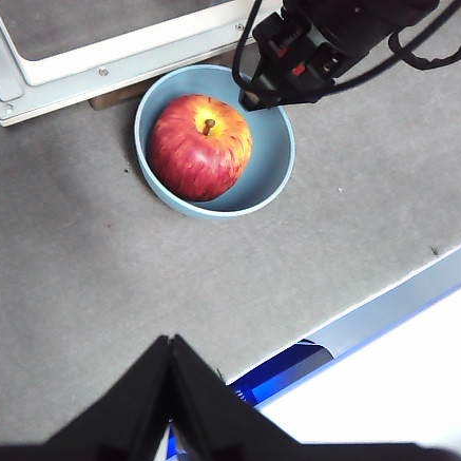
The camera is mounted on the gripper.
What lateral and vertical jog brings the TCP onto the line toward the bowl at (272, 174)? Give it in mm. Digits only. Use signs: + is right and up.
(77, 2)
How far away from the viewer does the bowl at (272, 174) sit? Give it in mm. Digits only.
357
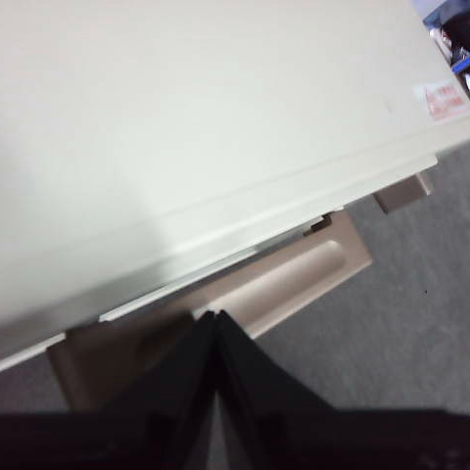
How far away from the viewer does the handle at (286, 284) sit? Give it in mm. Digits only.
159
